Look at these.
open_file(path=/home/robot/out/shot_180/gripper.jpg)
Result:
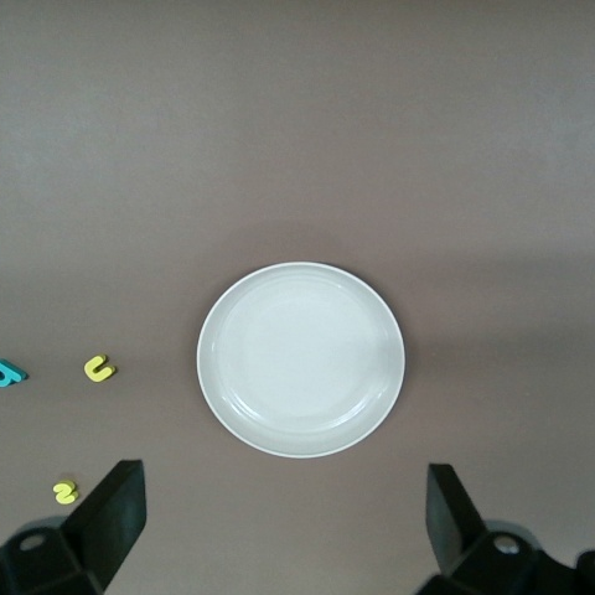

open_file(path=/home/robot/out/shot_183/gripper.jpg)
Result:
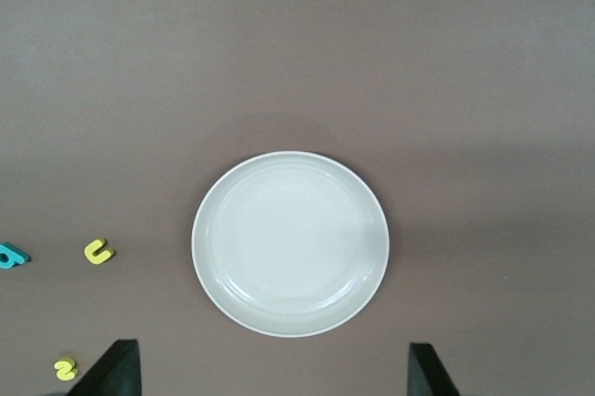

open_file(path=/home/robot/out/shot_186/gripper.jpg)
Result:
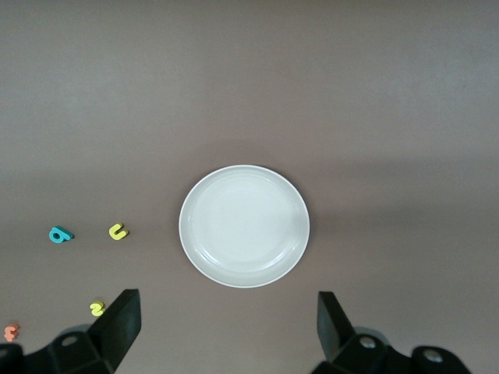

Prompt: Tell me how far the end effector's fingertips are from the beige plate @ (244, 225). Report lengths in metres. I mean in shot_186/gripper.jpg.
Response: about 0.315 m

